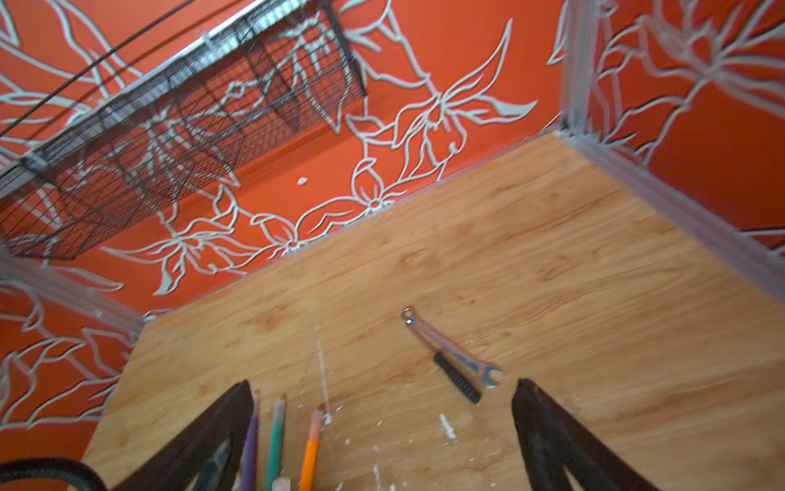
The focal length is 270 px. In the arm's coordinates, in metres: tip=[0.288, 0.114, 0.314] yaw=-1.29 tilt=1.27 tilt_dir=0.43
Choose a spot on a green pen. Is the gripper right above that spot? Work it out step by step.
Green pen: pixel (279, 411)
Where the gripper would land: (503, 479)
Offset right in the image ≈ -0.309 m
Offset up in the image ≈ 0.090 m
Image right, in the arm's axes = (cos(yaw), sin(yaw)) = (cos(-1.29), sin(-1.29)) = (0.277, -0.961)
Image up, in the arm's axes = (-sin(yaw), cos(yaw)) = (0.961, 0.277)
Move = offset right · image right + offset up · image up = -0.309 · (0.277, -0.961) + 0.090 · (0.961, 0.277) = (0.001, 0.322) m
Goal = tip + move = (0.288, 0.114) + (0.001, 0.322) = (0.289, 0.436) m
Distance to move = √(0.001² + 0.322²) = 0.322 m
Lined up (within 0.02 m)? 0.322 ≥ 0.02, so no
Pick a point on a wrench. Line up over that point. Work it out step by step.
Wrench: pixel (483, 369)
Where the gripper would land: (503, 479)
Offset right in the image ≈ 0.008 m (measured parallel to the ground, though from here the point appears left of the landing spot)
Offset up in the image ≈ 0.103 m
Image right, in the arm's axes = (cos(yaw), sin(yaw)) = (cos(-1.29), sin(-1.29)) = (0.277, -0.961)
Image up, in the arm's axes = (-sin(yaw), cos(yaw)) = (0.961, 0.277)
Move = offset right · image right + offset up · image up = 0.008 · (0.277, -0.961) + 0.103 · (0.961, 0.277) = (0.101, 0.021) m
Goal = tip + move = (0.288, 0.114) + (0.101, 0.021) = (0.389, 0.135) m
Distance to move = √(0.101² + 0.021²) = 0.103 m
Lined up already (within 0.02 m)? 0.103 ≥ 0.02, so no
